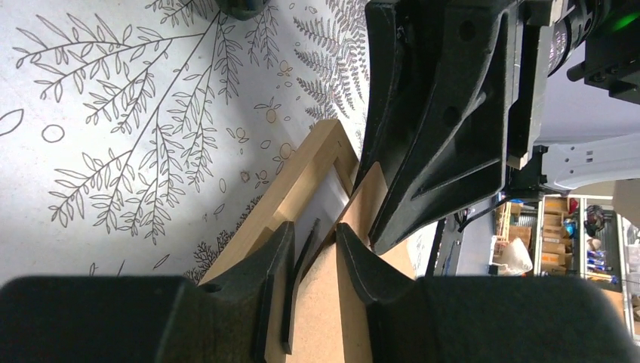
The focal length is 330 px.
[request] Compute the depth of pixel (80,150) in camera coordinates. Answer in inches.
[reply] 4.6 in.
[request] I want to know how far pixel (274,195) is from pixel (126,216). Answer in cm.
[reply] 6.2 cm.
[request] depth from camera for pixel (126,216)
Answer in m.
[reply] 0.130 m.
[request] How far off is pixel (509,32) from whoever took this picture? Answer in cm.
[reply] 11.9 cm.
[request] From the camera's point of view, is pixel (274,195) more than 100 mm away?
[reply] Yes.
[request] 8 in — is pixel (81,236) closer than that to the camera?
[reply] Yes.
